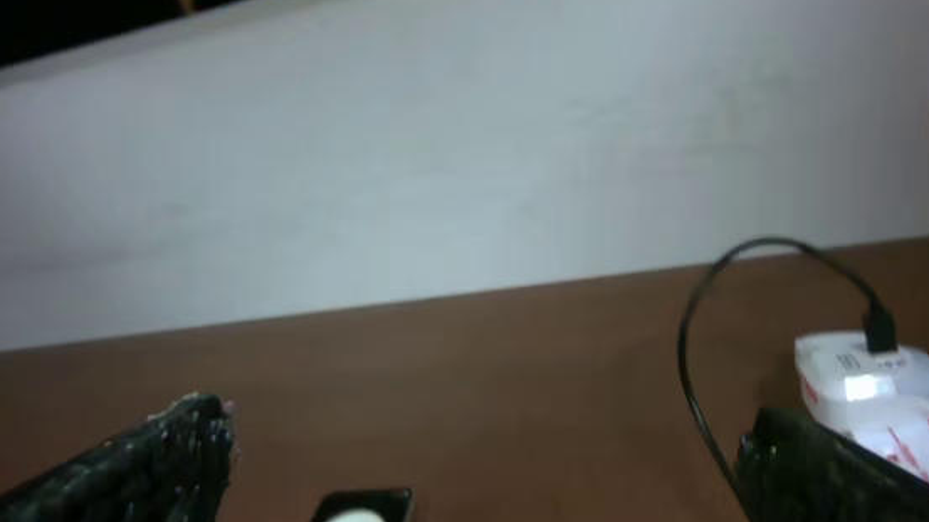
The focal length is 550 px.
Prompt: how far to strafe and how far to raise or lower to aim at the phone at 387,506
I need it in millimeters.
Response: The move is 74 millimeters to the left and 263 millimeters down.

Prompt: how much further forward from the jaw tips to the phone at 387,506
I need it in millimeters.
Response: Around 190 millimeters forward.

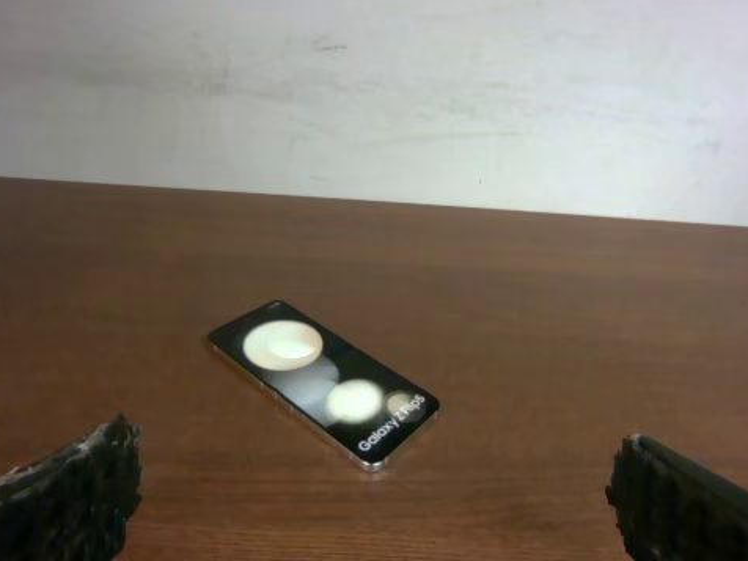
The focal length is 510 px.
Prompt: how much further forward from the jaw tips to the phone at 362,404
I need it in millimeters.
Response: Around 190 millimeters forward.

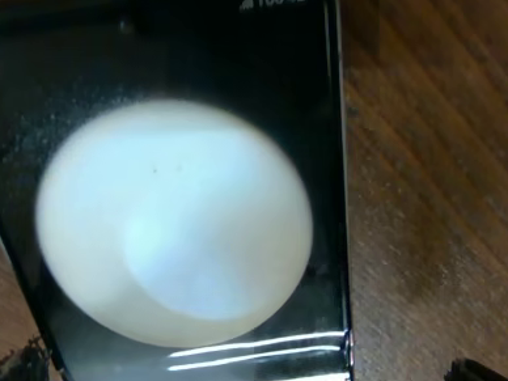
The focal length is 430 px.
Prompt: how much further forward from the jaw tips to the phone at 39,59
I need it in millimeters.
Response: Around 11 millimeters forward.

